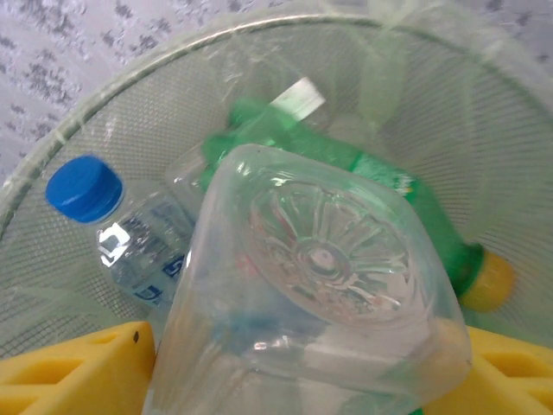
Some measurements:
What distance is the surface at [139, 52] from the camera at? Roughly is fine. Answer: 30 cm
In the actual world, the surface at [57, 378] is how far from the surface at [139, 52]? Roughly is fine. Answer: 30 cm
dist the surface at [405, 37] to the surface at [29, 79]? Roughly is fine. Answer: 35 cm
the surface at [29, 79] or the surface at [111, 398] nearer to camera Answer: The surface at [111, 398]
I'd like to know how much farther the surface at [405, 37] is than the surface at [57, 378] from where the camera is. Roughly is fine. Answer: 9 cm
What's the 3D distance the surface at [111, 398] to the surface at [64, 316]? Roughly is fine. Answer: 13 cm
